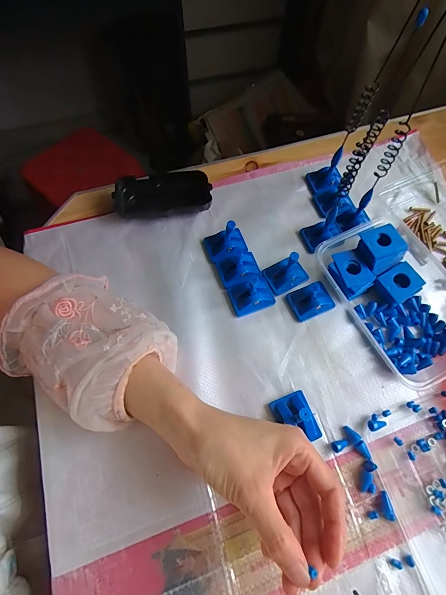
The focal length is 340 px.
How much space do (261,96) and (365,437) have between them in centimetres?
108.0

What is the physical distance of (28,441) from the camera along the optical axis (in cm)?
36.3

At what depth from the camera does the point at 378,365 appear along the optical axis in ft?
1.110

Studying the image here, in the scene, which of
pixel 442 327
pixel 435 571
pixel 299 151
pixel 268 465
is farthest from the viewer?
pixel 299 151

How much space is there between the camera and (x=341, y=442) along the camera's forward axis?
30.6 cm

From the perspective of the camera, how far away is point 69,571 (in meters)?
0.274

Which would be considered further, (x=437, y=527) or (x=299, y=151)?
(x=299, y=151)

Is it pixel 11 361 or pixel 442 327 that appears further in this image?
pixel 442 327

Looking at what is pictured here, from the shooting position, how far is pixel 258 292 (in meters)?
0.353

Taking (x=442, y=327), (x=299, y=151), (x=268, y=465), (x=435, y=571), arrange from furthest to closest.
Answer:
(x=299, y=151) → (x=442, y=327) → (x=435, y=571) → (x=268, y=465)

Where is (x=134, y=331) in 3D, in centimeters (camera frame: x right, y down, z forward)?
(-7.1, 2.6, 27.4)

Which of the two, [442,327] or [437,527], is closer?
[437,527]

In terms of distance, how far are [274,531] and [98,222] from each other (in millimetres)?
351

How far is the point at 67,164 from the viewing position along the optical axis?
106.7cm

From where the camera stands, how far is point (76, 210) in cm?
41.4

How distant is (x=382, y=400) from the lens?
12.75 inches

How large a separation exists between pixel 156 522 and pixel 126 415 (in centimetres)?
9.0

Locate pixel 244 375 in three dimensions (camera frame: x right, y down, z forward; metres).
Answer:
(0.022, 0.076, 0.334)

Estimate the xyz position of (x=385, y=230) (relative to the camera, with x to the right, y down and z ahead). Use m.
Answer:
(0.178, -0.074, 0.358)

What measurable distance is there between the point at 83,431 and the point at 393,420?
0.283 m

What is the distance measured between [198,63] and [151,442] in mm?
1082

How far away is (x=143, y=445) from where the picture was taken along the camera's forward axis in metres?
0.306

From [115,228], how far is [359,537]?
0.386 metres
